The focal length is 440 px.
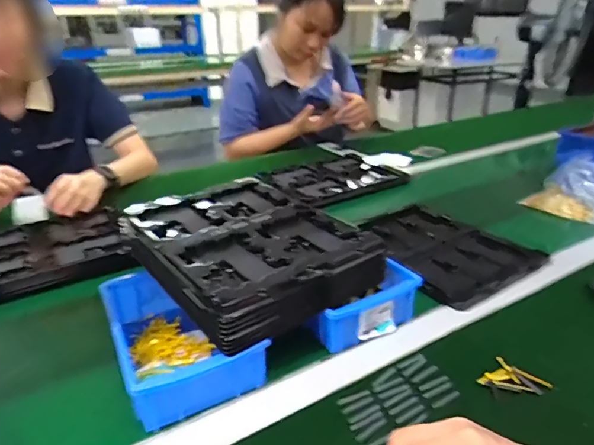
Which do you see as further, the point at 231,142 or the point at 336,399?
the point at 231,142

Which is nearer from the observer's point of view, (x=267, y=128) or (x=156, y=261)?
(x=156, y=261)

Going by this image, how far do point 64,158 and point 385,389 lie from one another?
2.970ft

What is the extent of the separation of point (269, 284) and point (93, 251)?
0.374 m

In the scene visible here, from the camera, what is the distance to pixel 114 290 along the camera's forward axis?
538 mm

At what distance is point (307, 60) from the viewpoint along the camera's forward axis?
4.409 ft

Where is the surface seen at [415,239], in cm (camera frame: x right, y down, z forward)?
(19.8, 2.8, 73.4)

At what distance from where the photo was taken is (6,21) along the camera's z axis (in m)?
0.828

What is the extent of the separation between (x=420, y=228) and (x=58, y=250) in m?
0.587

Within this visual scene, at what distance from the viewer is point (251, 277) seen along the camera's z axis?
0.449 metres

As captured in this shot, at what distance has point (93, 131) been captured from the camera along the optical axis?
1042mm

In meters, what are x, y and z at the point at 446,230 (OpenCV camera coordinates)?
(0.260, 0.014, 0.764)

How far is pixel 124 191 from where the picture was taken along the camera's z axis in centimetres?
92.0

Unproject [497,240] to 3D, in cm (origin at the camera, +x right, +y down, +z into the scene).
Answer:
(32.6, 2.9, 71.2)

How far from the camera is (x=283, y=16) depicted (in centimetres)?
129.2

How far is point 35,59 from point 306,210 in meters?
0.773

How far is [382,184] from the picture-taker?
0.970m

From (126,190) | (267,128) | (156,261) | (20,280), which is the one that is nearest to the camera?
(156,261)

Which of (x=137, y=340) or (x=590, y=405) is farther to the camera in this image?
(x=137, y=340)

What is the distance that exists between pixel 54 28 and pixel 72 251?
1.833 ft

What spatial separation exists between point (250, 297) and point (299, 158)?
31.60 inches

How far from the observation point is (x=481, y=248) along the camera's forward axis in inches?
29.40

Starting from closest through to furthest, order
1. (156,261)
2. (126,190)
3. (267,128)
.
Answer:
(156,261) → (126,190) → (267,128)
